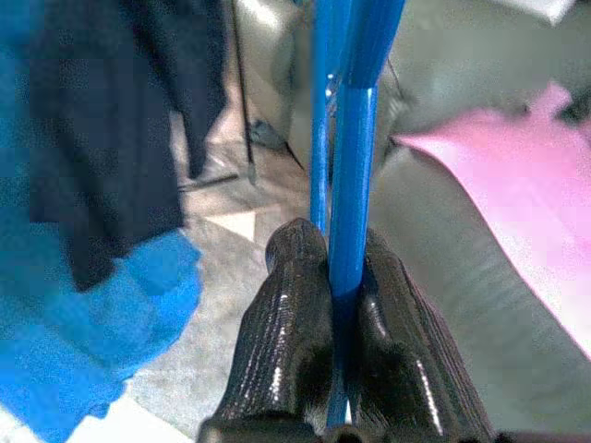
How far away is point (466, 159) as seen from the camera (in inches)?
23.98

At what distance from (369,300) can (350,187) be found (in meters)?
0.020

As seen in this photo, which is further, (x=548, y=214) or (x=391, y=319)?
(x=548, y=214)

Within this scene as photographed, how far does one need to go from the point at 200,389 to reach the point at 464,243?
1.935 feet

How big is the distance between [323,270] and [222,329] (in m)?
0.845

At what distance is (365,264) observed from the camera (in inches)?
2.91

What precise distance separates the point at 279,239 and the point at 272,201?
1.059 meters

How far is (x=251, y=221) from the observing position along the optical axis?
107.8 centimetres

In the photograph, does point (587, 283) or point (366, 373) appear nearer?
point (366, 373)

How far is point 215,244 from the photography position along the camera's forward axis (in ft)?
3.321

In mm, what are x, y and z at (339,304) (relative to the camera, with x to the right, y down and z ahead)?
(9, 16, 72)

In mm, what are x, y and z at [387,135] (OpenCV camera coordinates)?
(168, -149, 672)

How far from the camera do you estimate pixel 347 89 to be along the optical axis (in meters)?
0.063

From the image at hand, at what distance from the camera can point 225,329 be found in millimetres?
863

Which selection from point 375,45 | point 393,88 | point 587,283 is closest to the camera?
point 375,45

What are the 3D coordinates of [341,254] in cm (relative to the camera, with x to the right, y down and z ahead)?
(0.9, 0.7, 6.9)

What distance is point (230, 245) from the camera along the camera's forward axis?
1014mm

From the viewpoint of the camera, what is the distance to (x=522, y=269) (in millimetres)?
496

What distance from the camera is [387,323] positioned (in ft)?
0.203

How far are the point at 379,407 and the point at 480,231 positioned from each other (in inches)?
21.14

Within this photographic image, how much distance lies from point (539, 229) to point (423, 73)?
0.984 feet

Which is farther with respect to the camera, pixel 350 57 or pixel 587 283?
pixel 587 283

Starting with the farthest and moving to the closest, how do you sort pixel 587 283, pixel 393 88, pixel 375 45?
pixel 393 88
pixel 587 283
pixel 375 45
